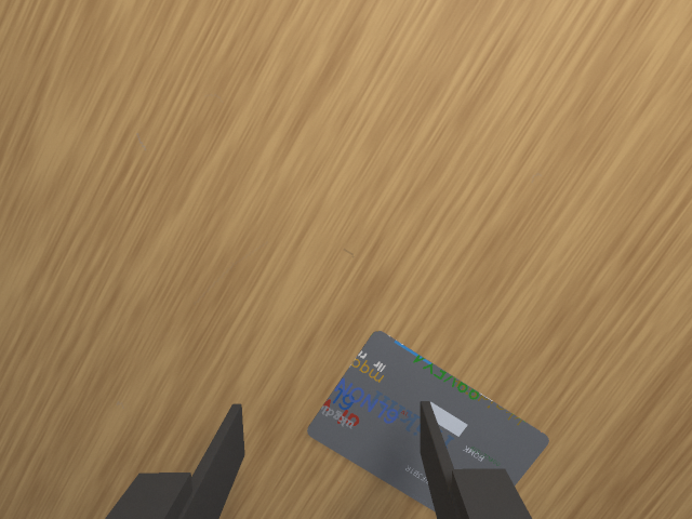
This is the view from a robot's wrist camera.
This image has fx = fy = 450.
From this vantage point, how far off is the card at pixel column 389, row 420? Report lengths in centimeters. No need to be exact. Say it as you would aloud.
Eighteen centimetres.

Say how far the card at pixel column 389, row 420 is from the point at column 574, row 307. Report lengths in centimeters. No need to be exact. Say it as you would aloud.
Nine centimetres.

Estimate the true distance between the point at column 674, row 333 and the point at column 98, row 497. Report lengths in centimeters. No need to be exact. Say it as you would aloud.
Twenty-five centimetres.

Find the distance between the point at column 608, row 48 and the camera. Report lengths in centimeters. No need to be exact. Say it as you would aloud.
Sixteen centimetres.

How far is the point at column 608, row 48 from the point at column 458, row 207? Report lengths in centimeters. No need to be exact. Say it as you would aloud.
Eight centimetres.

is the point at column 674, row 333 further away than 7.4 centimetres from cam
Yes.

